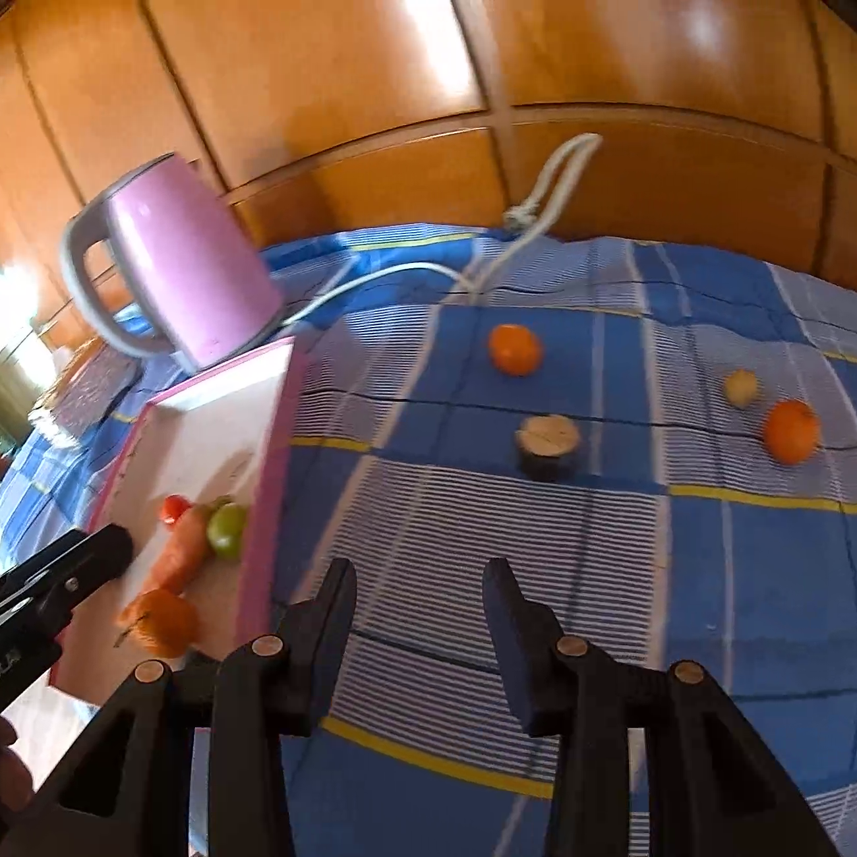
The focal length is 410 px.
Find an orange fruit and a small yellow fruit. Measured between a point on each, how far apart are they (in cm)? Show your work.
Orange fruit: at (517, 352), depth ~ 25.5 cm
Small yellow fruit: at (740, 385), depth ~ 19.5 cm
Offset across the image ~ 14.2 cm
Depth offset = 25.5 - 19.5 = 6.0 cm
Total distance = sqrt(offset across the image**2 + depth offset**2) = sqrt(14.2**2 + 6.0**2) = 15.4 cm
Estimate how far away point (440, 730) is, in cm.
14.3
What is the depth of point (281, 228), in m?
0.480
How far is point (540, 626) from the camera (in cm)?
7.9
